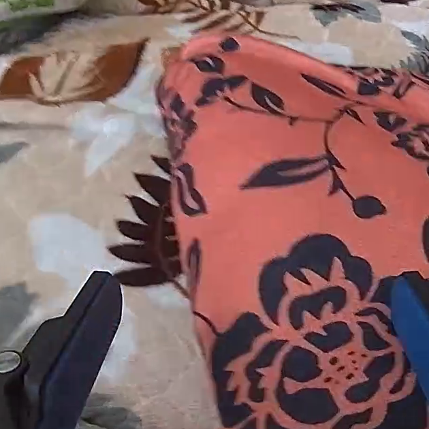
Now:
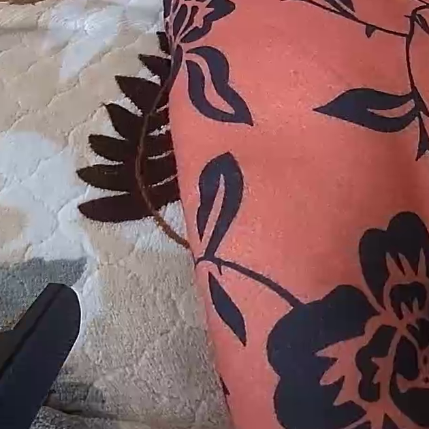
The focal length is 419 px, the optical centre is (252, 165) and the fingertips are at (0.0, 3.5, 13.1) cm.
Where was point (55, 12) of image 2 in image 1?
[78, 116]
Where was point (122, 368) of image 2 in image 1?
[154, 395]
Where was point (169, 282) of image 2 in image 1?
[187, 329]
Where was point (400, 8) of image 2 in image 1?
[332, 105]
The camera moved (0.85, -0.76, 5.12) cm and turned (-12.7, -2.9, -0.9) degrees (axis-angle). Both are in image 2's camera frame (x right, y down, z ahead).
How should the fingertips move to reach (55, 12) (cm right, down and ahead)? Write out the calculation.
Same point in image 1: (78, 116)
Lens distortion: too large to triangulate
Estimated depth: about 21.7 cm
Right of the camera: about -11.7 cm
Down from the camera: about -9.1 cm
From the fingertips = (right, down, depth) - fingertips = (-11.7, -9.1, 21.7) - (0.0, 3.5, 13.1) = (-11.7, -12.6, 8.6) cm
Between the fingers? no
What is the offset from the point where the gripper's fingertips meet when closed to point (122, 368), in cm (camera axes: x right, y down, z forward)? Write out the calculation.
Same point in image 1: (154, 395)
Lens distortion: too large to triangulate
Estimated depth: about 12.3 cm
Right of the camera: about -4.3 cm
Down from the camera: about 6.8 cm
From the fingertips = (right, down, depth) - fingertips = (-4.3, 6.8, 12.3) - (0.0, 3.5, 13.1) = (-4.3, 3.3, -0.8) cm
Between the fingers? no
